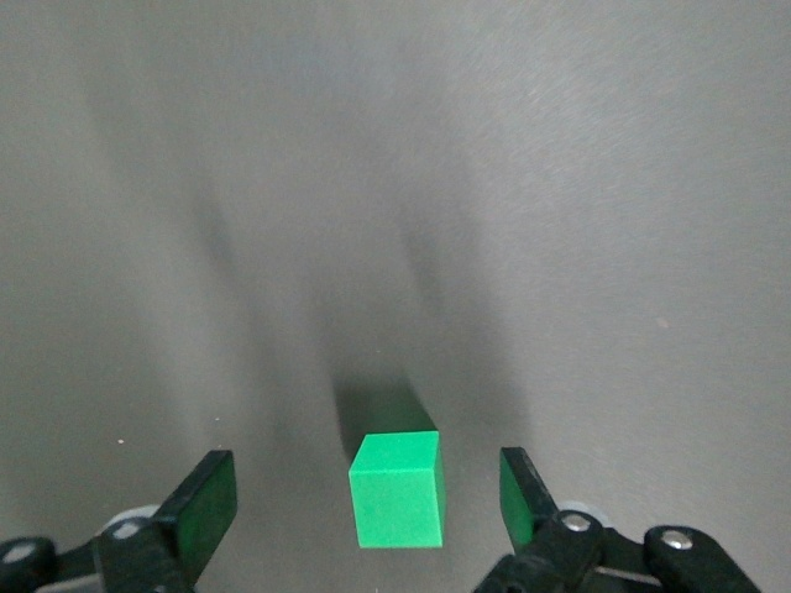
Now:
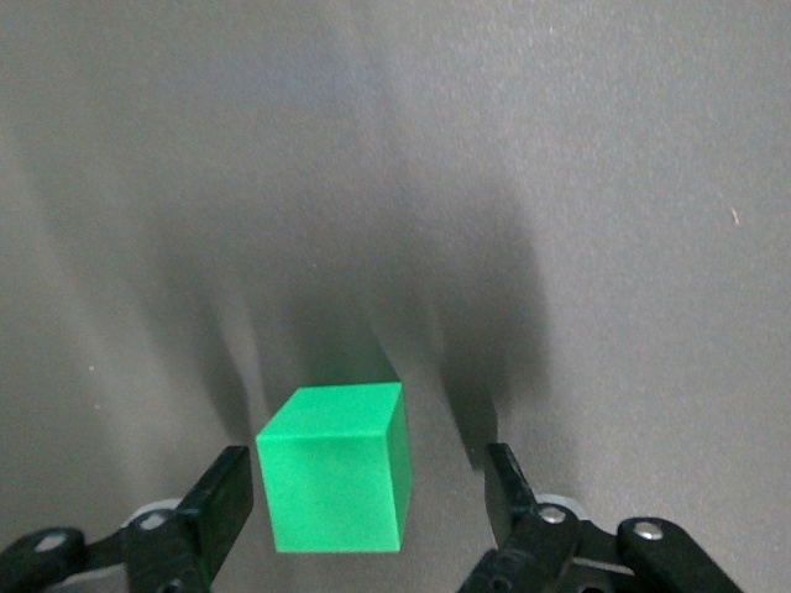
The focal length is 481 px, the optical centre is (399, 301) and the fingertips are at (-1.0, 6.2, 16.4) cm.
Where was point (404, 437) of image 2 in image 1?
[441, 469]
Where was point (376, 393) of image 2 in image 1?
[421, 439]
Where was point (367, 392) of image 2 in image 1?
[415, 438]
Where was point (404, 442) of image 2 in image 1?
[441, 473]
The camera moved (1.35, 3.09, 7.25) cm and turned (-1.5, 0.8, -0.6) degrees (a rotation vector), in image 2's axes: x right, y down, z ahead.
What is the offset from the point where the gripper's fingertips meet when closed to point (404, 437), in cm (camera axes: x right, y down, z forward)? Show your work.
Same point in image 1: (441, 469)
Lens distortion: small
With the camera's turn undone = (441, 469) rotated by (1.5, -0.8, 0.6) degrees = (432, 455)
Disparity in x = 432 − 404 = 28 px
Pixels from centre = 432 − 399 = 33 px
Depth = (focal length × move right − pixels from centre × move ahead) ÷ disparity = (481 × 1.35 − 33 × 7.25) ÷ 28 = (649.35 − 239.25) ÷ 28 = 410.1 ÷ 28 = 14.6 cm
Right of the camera = (x − centre x) × depth ÷ focal length = (404 − 399) × 14.6 ÷ 481 = 0.2 cm
Down from the camera = (y − centre y) × depth ÷ focal length = (437 − 301) × 14.6 ÷ 481 = 4.1 cm
Offset = (right, down, depth) − fingertips = (0.2, 4.1, 14.6) − (-1.0, 6.2, 16.4) = (1.2, -2.1, -1.8) cm
Is that point where the fingertips would close? no
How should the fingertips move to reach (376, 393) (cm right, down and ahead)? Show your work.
Same point in image 1: (421, 439)
Lens distortion: small
With the camera's turn undone = (421, 439) rotated by (1.5, -0.8, 0.6) degrees = (413, 426)
Disparity in x = 413 − 376 = 37 px
Pixels from centre = 413 − 399 = 14 px
Depth = (focal length × move right − pixels from centre × move ahead) ÷ disparity = (481 × 1.35 − 14 × 7.25) ÷ 37 = (649.35 − 101.5) ÷ 37 = 547.85 ÷ 37 = 14.8 cm
Right of the camera = (x − centre x) × depth ÷ focal length = (376 − 399) × 14.8 ÷ 481 = -0.7 cm
Down from the camera = (y − centre y) × depth ÷ focal length = (393 − 301) × 14.8 ÷ 481 = 2.8 cm
Offset = (right, down, depth) − fingertips = (-0.7, 2.8, 14.8) − (-1.0, 6.2, 16.4) = (0.3, -3.4, -1.6) cm
Is that point where the fingertips would close? no
